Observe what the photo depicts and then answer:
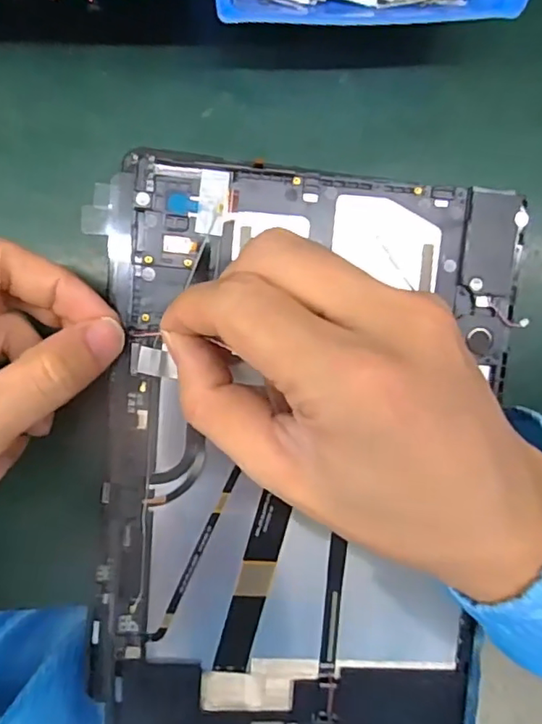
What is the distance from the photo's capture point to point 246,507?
227 mm

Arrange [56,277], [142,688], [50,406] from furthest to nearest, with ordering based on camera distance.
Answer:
[142,688]
[56,277]
[50,406]

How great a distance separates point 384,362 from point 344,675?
0.160m

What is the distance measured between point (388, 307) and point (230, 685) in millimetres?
174

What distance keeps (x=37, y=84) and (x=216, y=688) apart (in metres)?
0.281

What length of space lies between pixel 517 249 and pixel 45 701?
28.3cm

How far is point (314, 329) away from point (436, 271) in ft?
0.326

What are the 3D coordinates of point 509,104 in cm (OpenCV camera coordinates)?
(11.6, -12.5, 28.8)

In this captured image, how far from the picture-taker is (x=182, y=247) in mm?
213

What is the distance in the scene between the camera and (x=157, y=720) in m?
0.226

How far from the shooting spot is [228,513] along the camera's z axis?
22.6 centimetres

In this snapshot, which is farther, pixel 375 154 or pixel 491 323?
pixel 375 154

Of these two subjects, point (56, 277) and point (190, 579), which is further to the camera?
point (190, 579)

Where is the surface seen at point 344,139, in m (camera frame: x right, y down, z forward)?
(0.034, -0.105, 0.275)

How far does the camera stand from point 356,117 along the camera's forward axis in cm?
27.5

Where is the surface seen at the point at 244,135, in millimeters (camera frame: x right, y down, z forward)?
(-13, -106, 269)

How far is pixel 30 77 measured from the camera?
263mm

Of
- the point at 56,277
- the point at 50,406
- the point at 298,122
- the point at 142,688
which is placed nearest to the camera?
the point at 50,406

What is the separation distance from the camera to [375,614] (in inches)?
11.24

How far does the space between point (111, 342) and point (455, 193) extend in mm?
144

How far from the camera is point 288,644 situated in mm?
234

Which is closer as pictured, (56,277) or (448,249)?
(56,277)

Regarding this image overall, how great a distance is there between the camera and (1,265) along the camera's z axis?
195mm
